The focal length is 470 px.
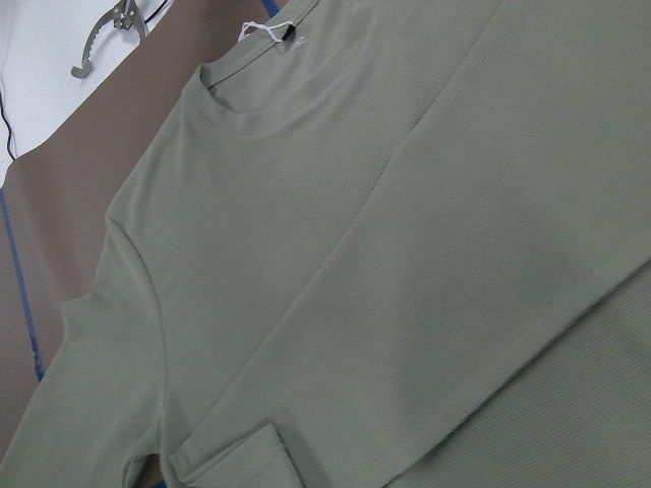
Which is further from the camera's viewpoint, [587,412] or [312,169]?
[312,169]

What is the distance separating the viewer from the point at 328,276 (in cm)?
34.6

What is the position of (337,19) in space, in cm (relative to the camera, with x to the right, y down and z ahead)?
(0.8, -17.9, 37.8)

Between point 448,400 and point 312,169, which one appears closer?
point 448,400

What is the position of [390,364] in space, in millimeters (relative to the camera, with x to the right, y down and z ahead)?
(42, 81, 312)

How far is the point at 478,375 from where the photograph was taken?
28.6 centimetres

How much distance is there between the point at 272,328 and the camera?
36.2 cm

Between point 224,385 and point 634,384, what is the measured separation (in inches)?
10.97

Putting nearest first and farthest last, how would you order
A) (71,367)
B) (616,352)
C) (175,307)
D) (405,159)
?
(616,352) → (405,159) → (175,307) → (71,367)

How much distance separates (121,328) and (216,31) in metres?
0.292

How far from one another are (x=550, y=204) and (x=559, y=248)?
2.7cm

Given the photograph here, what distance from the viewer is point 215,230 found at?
0.405 metres

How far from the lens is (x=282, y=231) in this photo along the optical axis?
37.2 centimetres

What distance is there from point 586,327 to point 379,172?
0.540 feet

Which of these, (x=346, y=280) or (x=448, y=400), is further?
(x=346, y=280)

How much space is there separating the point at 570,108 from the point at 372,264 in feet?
0.517

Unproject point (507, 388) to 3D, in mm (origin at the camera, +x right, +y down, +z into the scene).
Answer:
(108, 88, 282)

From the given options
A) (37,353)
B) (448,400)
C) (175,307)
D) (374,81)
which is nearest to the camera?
(448,400)

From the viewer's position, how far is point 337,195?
0.354 m

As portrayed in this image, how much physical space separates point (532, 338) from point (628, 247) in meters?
0.072

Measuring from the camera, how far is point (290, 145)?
381 mm

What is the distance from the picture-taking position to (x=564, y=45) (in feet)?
0.961

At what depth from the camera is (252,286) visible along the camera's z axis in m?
0.377
